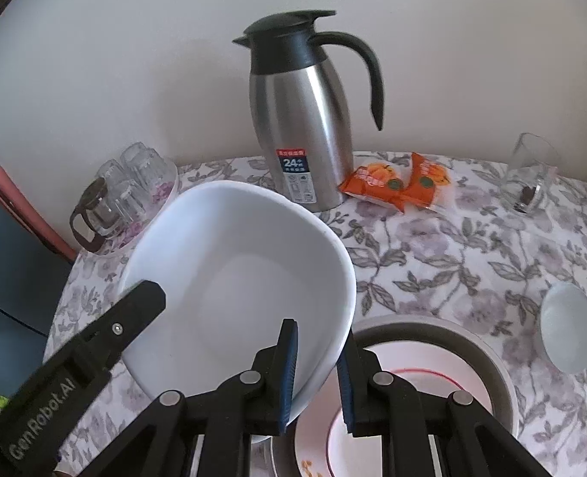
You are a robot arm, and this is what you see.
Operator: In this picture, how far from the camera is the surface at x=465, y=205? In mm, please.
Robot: 337
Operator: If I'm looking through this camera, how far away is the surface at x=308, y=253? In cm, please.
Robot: 12.2
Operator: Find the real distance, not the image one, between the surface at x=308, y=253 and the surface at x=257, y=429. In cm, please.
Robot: 8.0
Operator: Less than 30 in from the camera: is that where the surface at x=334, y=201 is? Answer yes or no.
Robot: yes
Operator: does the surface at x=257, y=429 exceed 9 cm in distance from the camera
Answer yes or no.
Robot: no
